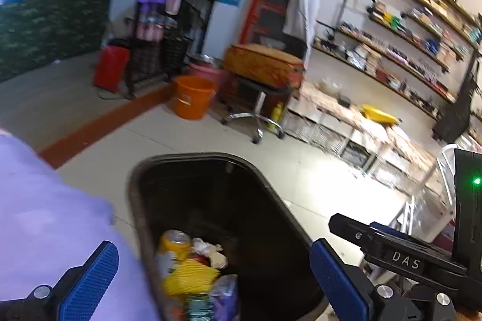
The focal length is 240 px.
Q: will need to grip the orange bucket, how wide is it
No need to be exact.
A: Approximately 26 centimetres.
Q: When you look at this photo, can you tell me which of the two, the orange bucket or the cloth seen at column 11, row 221, is positioned farther away from the camera that took it?
A: The orange bucket.
Q: Camera-to-dark trash bin range? No need to be exact.
A: Approximately 44 centimetres.
